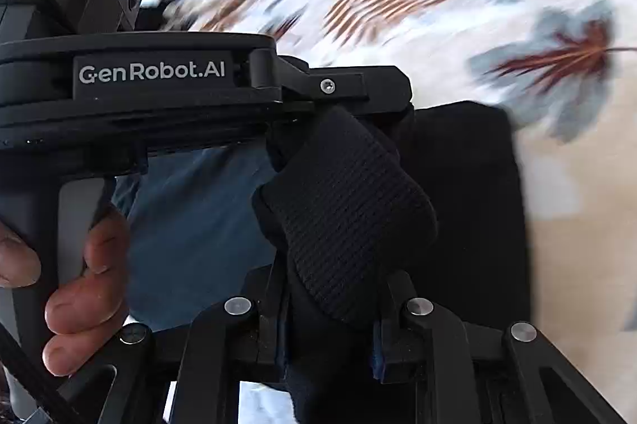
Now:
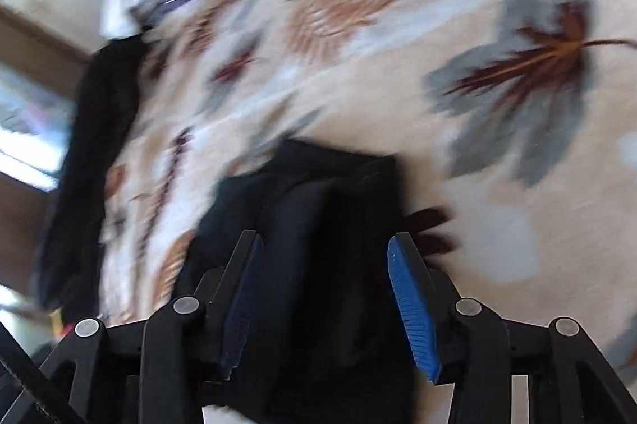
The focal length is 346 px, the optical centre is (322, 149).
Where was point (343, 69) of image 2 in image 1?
[385, 47]
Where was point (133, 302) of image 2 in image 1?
hidden
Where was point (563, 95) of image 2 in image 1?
[589, 81]
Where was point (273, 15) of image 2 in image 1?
[312, 3]
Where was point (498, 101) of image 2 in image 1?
[534, 81]
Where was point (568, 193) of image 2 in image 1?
[597, 148]
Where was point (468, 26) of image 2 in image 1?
[507, 27]
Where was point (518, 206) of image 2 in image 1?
[555, 156]
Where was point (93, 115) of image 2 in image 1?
hidden
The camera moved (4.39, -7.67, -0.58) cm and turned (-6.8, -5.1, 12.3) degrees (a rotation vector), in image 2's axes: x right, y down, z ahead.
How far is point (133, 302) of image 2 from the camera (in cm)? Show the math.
In image 1: hidden, so can't triangulate
Depth ~ 39.6 cm
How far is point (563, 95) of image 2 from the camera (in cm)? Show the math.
In image 1: (589, 81)
Lens distortion: too large to triangulate
Depth ~ 16.5 cm
